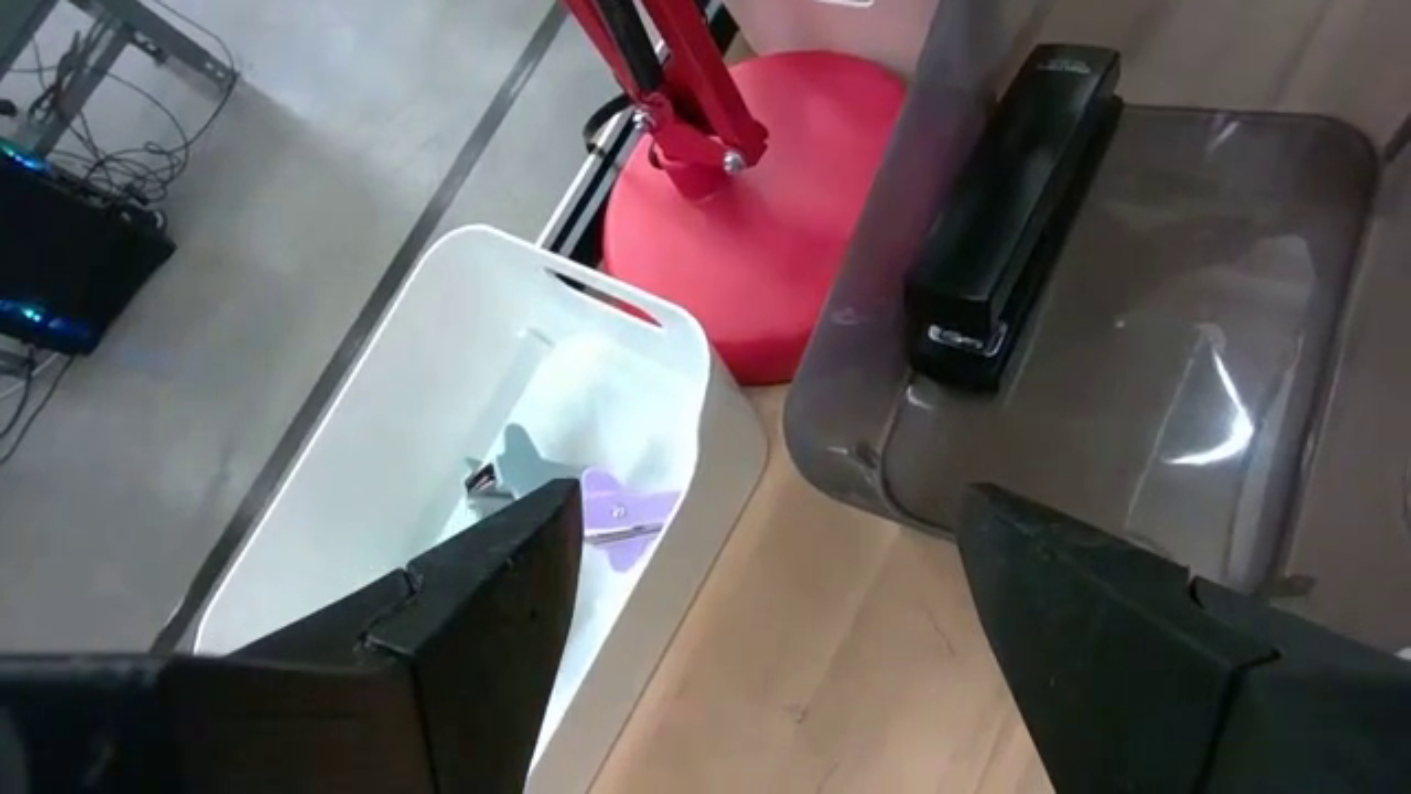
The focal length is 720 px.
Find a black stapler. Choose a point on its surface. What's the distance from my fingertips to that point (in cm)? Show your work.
Where the fingertips would meet: at (777, 528), depth: about 11.0 cm
Black stapler: at (977, 274), depth: about 21.2 cm
Ahead = object depth - fingertip depth = 21.2 - 11.0 = 10.2 cm
Right of the fingertips: about 6.9 cm
Down from the fingertips: about -5.7 cm
Total distance = sqrt(ahead^2 + right^2 + down^2) = sqrt(10.2^2 + 6.9^2 + (-5.7)^2) = 13.6 cm
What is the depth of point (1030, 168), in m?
0.223
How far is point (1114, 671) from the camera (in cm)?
7.2
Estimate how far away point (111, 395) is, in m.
2.122
